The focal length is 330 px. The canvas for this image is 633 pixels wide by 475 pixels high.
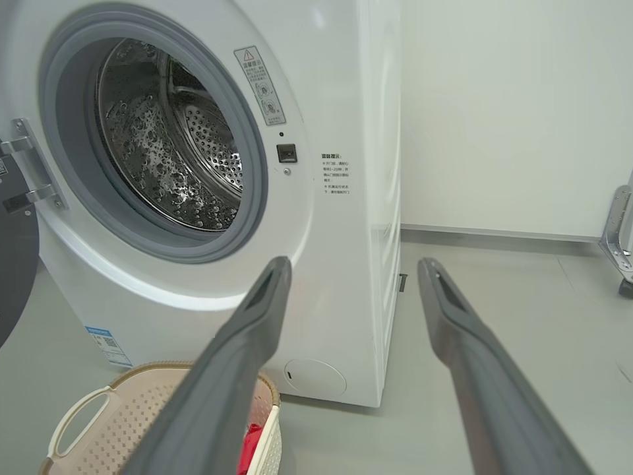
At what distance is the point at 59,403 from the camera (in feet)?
2.186

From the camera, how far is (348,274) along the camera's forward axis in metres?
0.402

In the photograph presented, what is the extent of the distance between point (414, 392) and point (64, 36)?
28.09 inches

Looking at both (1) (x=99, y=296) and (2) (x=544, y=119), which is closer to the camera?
(1) (x=99, y=296)

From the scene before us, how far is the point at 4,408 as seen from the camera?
2.199 ft

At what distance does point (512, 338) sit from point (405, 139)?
0.540 meters

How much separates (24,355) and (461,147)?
46.71 inches

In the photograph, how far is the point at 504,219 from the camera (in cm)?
87.5

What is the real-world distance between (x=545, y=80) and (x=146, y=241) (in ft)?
2.805

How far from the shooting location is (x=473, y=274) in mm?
854

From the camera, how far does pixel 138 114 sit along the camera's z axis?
0.672m

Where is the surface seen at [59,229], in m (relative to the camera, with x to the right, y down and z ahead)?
(-0.395, -0.013, 0.520)

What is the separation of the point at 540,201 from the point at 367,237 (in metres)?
0.703

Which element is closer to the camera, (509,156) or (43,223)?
(43,223)

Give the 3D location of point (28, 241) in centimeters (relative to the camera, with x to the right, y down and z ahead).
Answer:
(-39.9, 0.5, 46.8)

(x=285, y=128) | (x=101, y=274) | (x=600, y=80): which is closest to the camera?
(x=285, y=128)

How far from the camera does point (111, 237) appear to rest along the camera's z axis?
0.518 meters

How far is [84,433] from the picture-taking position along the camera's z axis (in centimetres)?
45.1

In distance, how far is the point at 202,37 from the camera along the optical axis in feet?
1.067

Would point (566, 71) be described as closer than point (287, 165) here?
No

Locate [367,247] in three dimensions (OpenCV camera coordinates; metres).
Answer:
(0.060, 0.012, 0.375)

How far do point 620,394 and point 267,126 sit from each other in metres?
0.723

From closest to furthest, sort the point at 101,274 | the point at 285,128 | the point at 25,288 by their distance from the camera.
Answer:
the point at 285,128 → the point at 25,288 → the point at 101,274
